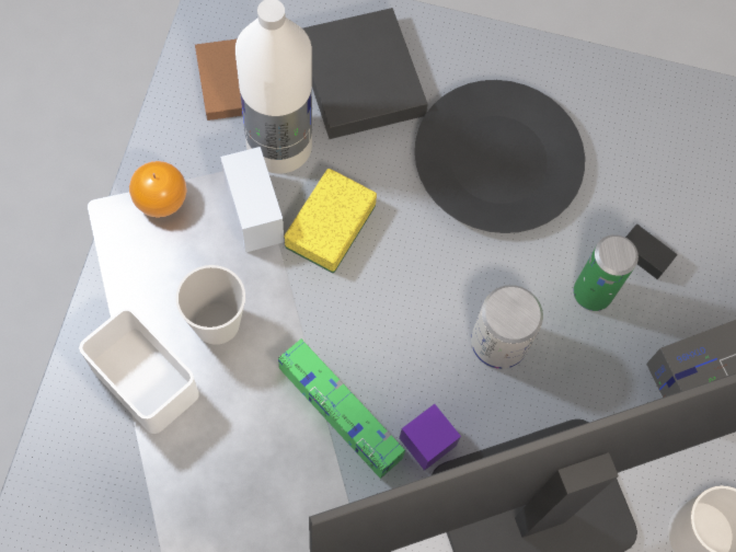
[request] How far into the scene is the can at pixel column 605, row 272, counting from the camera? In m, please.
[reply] 1.38
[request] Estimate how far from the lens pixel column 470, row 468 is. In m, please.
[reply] 0.99
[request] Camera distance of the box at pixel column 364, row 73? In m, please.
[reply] 1.58
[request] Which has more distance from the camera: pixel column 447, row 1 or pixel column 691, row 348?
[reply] pixel column 447, row 1
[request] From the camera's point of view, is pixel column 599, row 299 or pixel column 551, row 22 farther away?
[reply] pixel column 551, row 22
